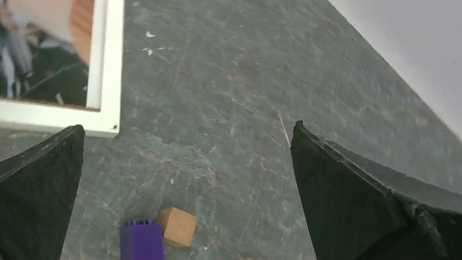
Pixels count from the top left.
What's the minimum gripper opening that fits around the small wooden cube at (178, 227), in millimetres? 36
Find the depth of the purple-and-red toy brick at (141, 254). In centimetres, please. 32.4
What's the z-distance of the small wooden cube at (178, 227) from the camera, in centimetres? 35.2
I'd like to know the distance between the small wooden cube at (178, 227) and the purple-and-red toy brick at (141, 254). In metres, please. 0.045
